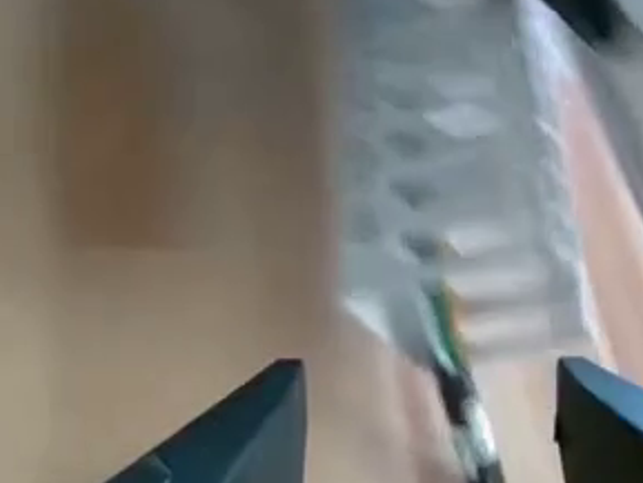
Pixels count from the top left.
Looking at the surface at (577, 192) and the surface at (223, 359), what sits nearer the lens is the surface at (223, 359).
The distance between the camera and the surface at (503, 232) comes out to 17.0cm.
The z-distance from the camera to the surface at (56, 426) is 16.3cm.
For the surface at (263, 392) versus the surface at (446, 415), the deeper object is the surface at (446, 415).
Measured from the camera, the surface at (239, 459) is 7.0cm away.
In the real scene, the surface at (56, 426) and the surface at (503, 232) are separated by 11.2cm, point to point.
